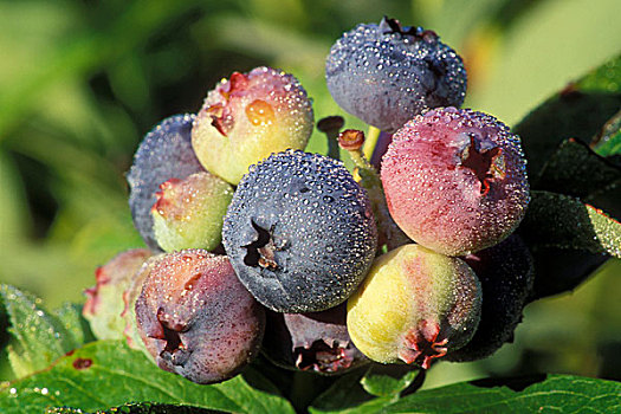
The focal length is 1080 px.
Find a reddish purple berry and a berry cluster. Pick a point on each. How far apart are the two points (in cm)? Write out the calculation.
Reddish purple berry: pixel (455, 180), depth ≈ 9.6 cm
Berry cluster: pixel (325, 224), depth ≈ 9.6 cm
Difference across the image ≈ 1.2 cm
Depth difference = 9.6 - 9.6 = 0.0 cm
Total distance = √(difference across the image² + depth difference²) = √(1.2² + 0.0²) = 1.2 cm
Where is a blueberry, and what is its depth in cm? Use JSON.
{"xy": [299, 232], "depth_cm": 9.5}
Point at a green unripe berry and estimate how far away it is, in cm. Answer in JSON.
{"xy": [414, 306], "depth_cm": 9.8}
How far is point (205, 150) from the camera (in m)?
0.110
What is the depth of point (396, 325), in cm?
9.8
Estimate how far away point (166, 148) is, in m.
0.117
